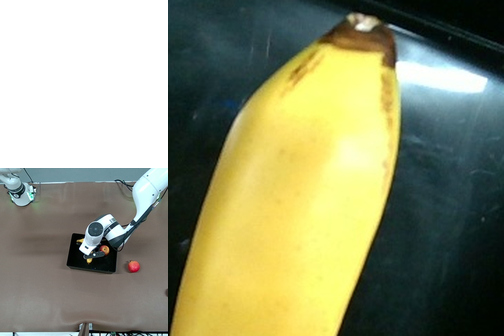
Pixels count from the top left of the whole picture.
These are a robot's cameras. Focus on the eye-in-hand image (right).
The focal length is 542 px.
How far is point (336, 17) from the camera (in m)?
0.19
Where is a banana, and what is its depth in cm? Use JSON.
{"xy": [278, 300], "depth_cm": 10.9}
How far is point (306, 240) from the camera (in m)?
0.11
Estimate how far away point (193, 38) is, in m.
0.19
